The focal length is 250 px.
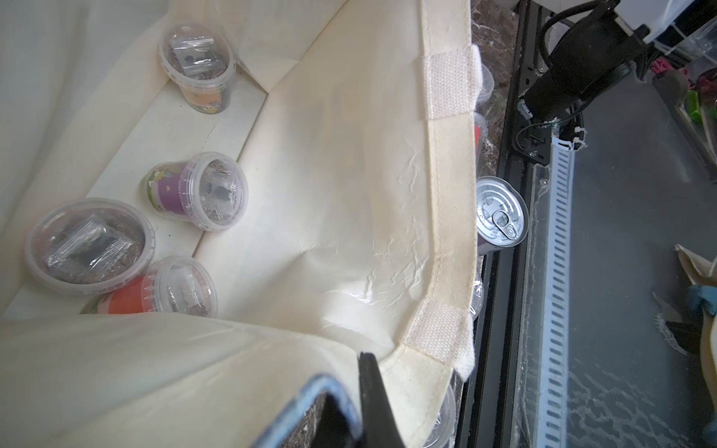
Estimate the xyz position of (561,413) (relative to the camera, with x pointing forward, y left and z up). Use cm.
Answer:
(29.2, -24.1, -20.9)

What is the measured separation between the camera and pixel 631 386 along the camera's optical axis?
0.320 metres

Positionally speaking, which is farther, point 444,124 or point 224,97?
point 224,97

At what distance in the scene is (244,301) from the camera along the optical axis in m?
0.251

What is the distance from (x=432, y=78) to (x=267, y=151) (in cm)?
22.5

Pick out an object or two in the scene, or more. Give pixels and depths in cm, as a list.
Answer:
- purple label (172,188): 22.5 cm

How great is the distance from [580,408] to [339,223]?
1.172ft

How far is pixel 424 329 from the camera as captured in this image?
0.142 meters

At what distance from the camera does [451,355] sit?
13.2 cm

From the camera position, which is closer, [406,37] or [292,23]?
[406,37]

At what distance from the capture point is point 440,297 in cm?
15.0

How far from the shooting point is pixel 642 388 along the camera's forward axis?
1.056 ft

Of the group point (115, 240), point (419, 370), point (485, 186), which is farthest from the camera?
point (485, 186)

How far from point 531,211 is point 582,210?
98mm

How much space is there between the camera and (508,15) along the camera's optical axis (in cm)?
52.6

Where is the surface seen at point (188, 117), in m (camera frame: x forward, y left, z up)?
(0.299, 0.200, 0.118)

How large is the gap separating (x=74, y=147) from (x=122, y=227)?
0.325 ft

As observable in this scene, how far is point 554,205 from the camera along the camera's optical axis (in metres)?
0.388
